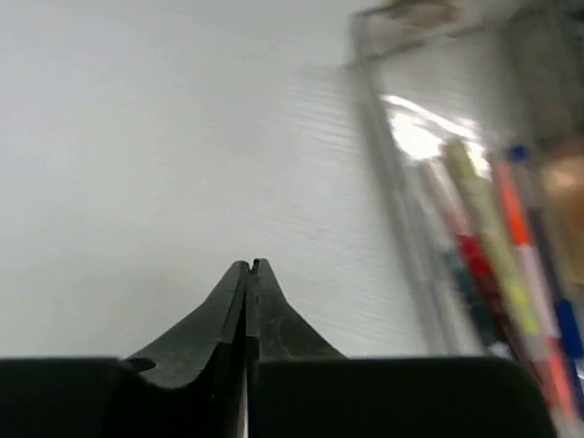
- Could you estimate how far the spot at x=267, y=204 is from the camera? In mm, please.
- I'd say 269 mm.
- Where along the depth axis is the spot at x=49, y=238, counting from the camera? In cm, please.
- I'd say 27.7 cm.
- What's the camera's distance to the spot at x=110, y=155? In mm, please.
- The camera is 274 mm from the spot at x=110, y=155.
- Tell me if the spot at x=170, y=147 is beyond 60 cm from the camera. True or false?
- False
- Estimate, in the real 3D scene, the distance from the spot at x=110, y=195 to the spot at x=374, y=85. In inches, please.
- approx 6.2 in
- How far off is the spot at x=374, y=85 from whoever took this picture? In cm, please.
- Looks like 26.4 cm.
